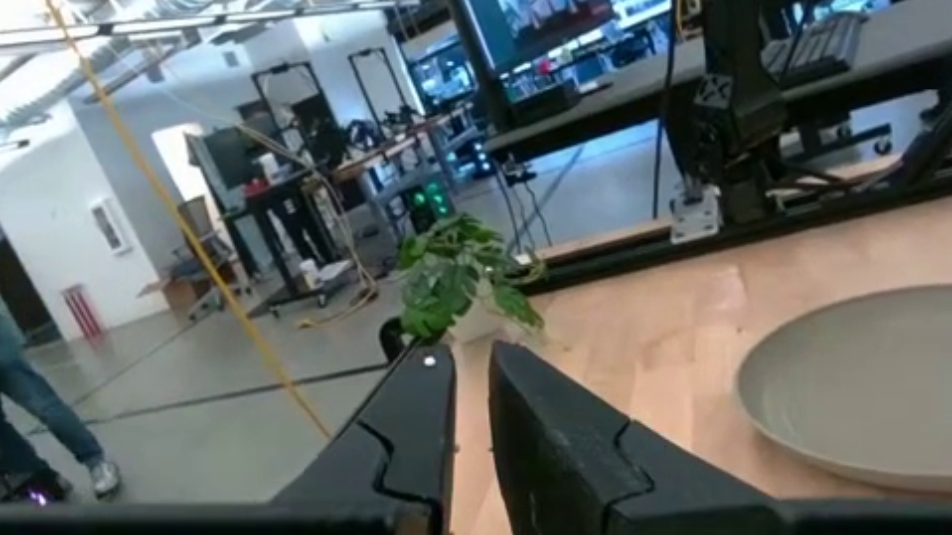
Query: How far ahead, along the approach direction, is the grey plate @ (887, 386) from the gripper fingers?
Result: The grey plate @ (887, 386) is 238mm ahead.
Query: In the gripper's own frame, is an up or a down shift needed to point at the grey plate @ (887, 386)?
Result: It's down in the gripper's frame.
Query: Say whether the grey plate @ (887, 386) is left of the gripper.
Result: No
